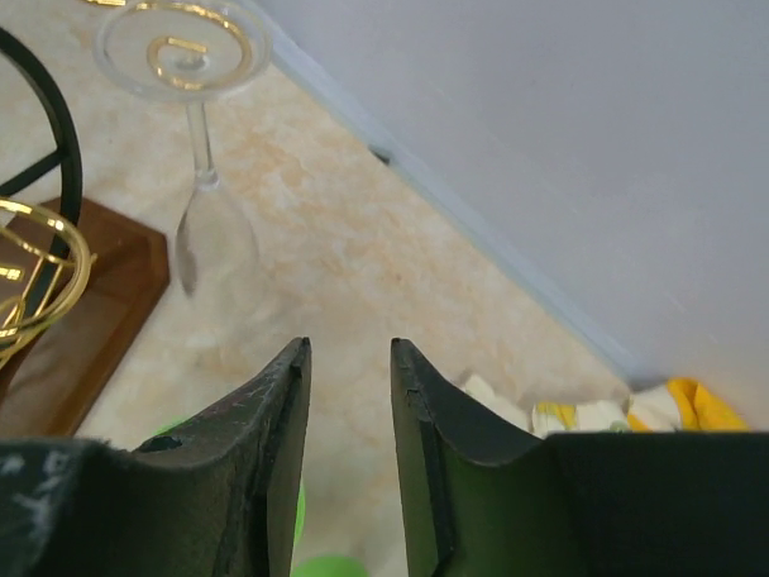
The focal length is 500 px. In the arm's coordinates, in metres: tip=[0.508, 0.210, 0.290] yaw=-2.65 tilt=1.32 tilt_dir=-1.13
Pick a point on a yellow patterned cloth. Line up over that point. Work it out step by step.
Yellow patterned cloth: pixel (681, 405)
Spot straight below the gripper: (285, 445)
Error right in the image ≈ 0.338 m
Error up in the image ≈ 0.037 m
Image right, in the arm's axes = (cos(yaw), sin(yaw)) = (cos(-2.65), sin(-2.65)) = (-0.882, -0.472)
Image up, in the arm's axes = (-sin(yaw), cos(yaw)) = (0.472, -0.882)
Move = error right · image right + error up · image up = 0.338 · (-0.882, -0.472) + 0.037 · (0.472, -0.882) = (-0.281, -0.192) m
Target = tip + move = (0.508, 0.210) + (-0.281, -0.192) = (0.227, 0.018) m
Length of the move = √((-0.281)² + (-0.192)²) = 0.340 m
Lined up before moving (within 0.02 m)? 0.340 ≥ 0.02, so no
